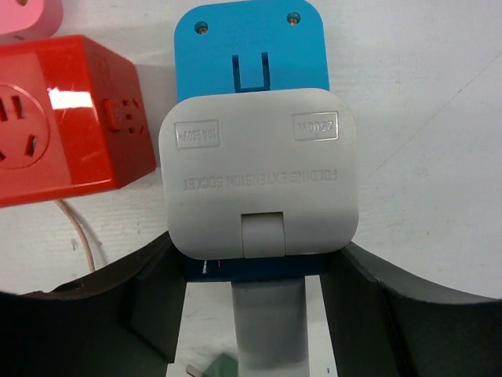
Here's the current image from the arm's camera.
the white plug span across: 6.4 cm.
the white plug distance from viewpoint: 10.2 cm.
